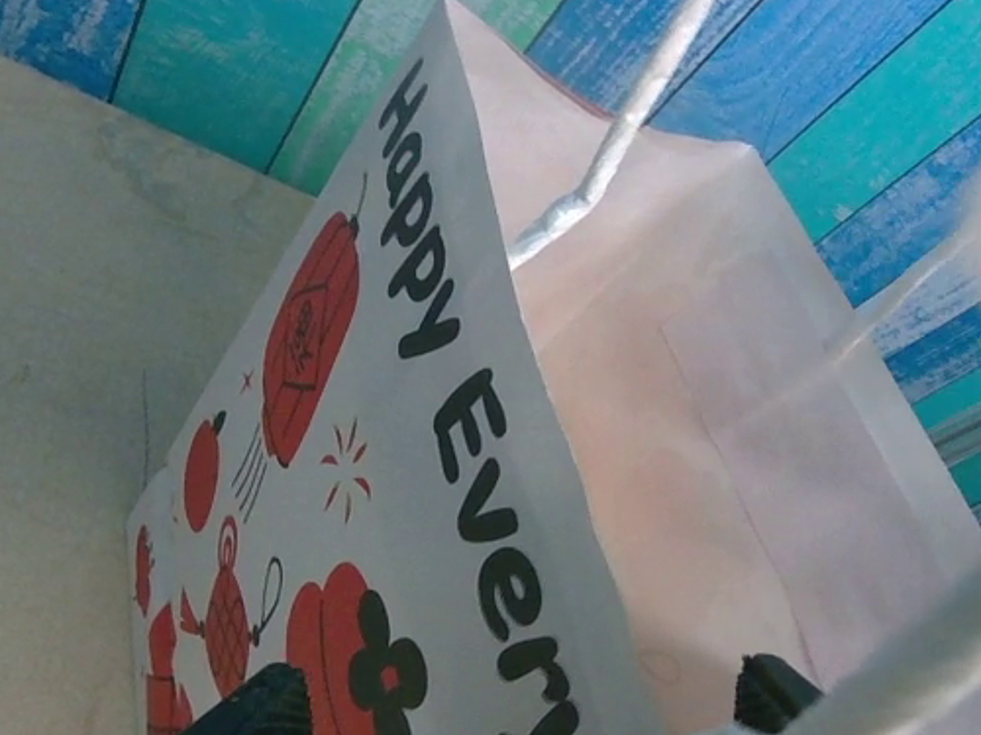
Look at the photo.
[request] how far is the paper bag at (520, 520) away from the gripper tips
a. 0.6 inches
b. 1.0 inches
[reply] b
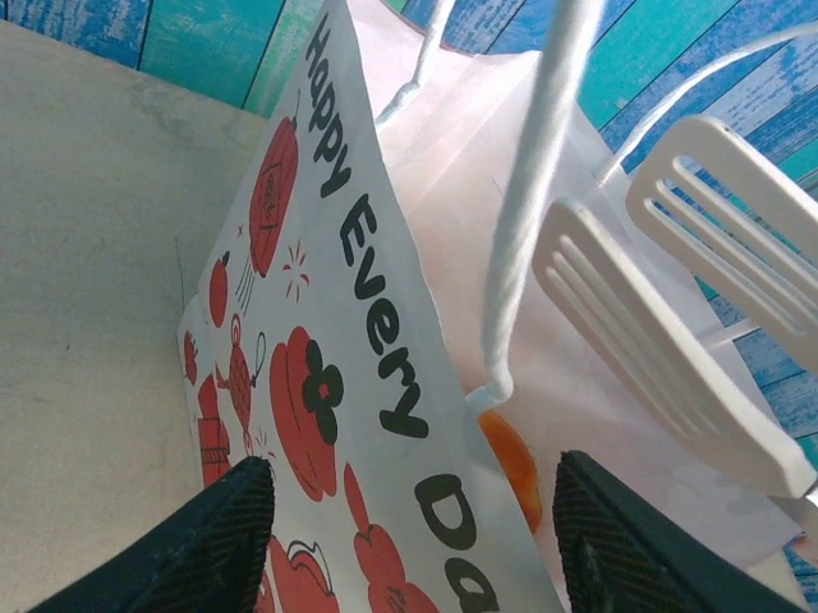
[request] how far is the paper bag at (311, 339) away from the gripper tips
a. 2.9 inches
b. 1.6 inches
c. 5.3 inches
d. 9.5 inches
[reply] a
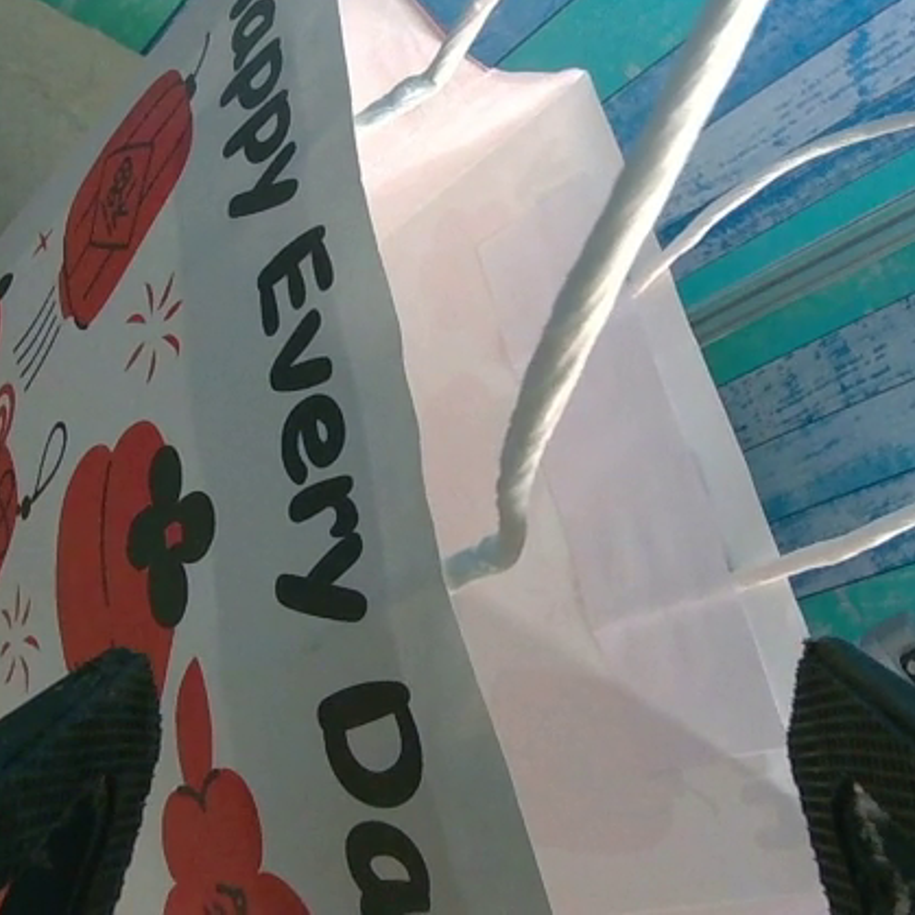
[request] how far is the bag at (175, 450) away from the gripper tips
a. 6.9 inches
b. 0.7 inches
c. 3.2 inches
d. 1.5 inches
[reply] c
